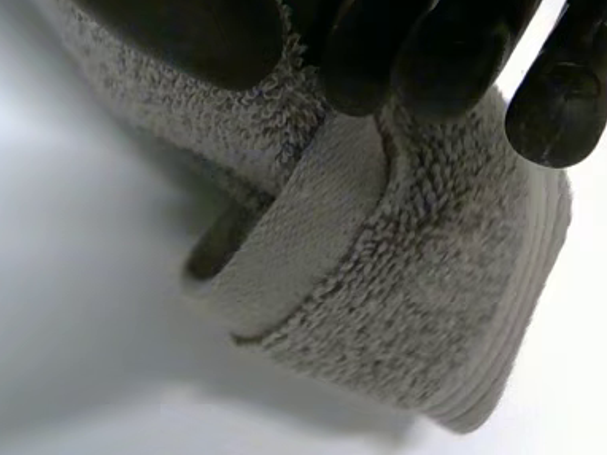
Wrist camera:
depth reading for the white table @ [32, 366] (centimetres) ... 19.7
the spot at pixel [53, 336] camera depth (centimetres) ... 20.2
viewer distance to the spot at pixel [105, 433] (centimetres) ... 19.9
real distance the white table @ [32, 366] to the spot at pixel [569, 333] (centimetres) ... 27.9
the spot at pixel [243, 435] depth (from camera) (centimetres) ... 21.9
